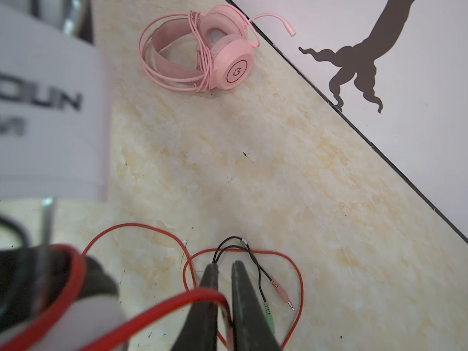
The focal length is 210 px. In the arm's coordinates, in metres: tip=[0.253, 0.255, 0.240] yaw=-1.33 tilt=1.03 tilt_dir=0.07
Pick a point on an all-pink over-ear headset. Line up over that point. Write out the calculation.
All-pink over-ear headset: pixel (219, 27)
Spot straight below the gripper: (175, 282)
Error right in the picture ≈ 0.031 m
Error up in the picture ≈ 0.411 m
Picture right, in the arm's axes = (cos(yaw), sin(yaw)) = (cos(-1.33), sin(-1.33)) = (0.238, -0.971)
Picture up, in the arm's axes = (-sin(yaw), cos(yaw)) = (0.971, 0.238)
Move = error right * picture right + error up * picture up = 0.031 * (0.238, -0.971) + 0.411 * (0.971, 0.238) = (0.406, 0.068) m
New position = tip + move = (0.253, 0.255) + (0.406, 0.068) = (0.659, 0.323) m
Length of the move = sqrt(0.406^2 + 0.068^2) = 0.412 m
Lined up before the move (within 0.02 m)? 0.412 >= 0.02, so no
